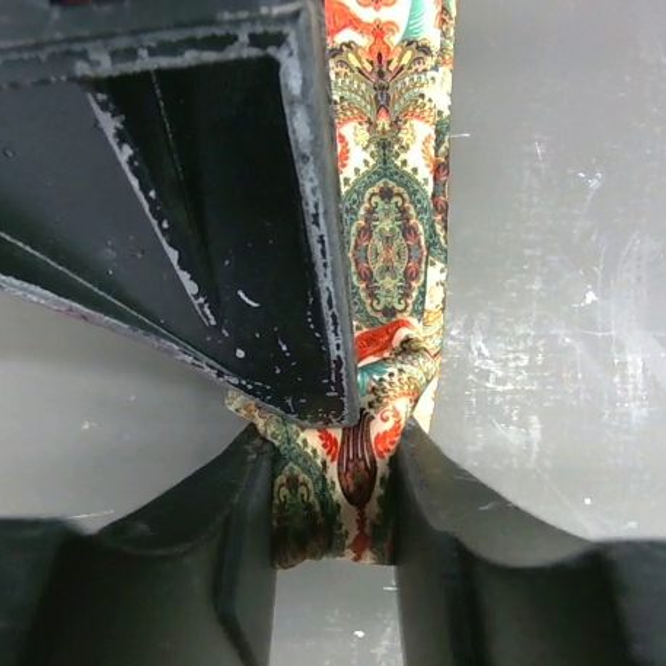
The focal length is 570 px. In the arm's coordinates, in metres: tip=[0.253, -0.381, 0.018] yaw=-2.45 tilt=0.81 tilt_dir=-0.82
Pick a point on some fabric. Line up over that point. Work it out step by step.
Fabric: at (391, 47)
Going straight down, the gripper lands at: (336, 423)
Error right in the picture ≈ 0.014 m
Error up in the picture ≈ 0.092 m
Picture right, in the arm's axes = (cos(yaw), sin(yaw)) = (cos(-2.45), sin(-2.45)) = (-0.770, -0.638)
Picture up, in the arm's axes = (-sin(yaw), cos(yaw)) = (0.638, -0.770)
Move = error right × picture right + error up × picture up = 0.014 × (-0.770, -0.638) + 0.092 × (0.638, -0.770) = (0.048, -0.080) m
Goal = tip + move = (0.253, -0.381) + (0.048, -0.080) = (0.301, -0.461) m
Length of the move = √(0.048² + (-0.080)²) = 0.093 m
Already lined up (within 0.02 m)? 0.093 ≥ 0.02, so no
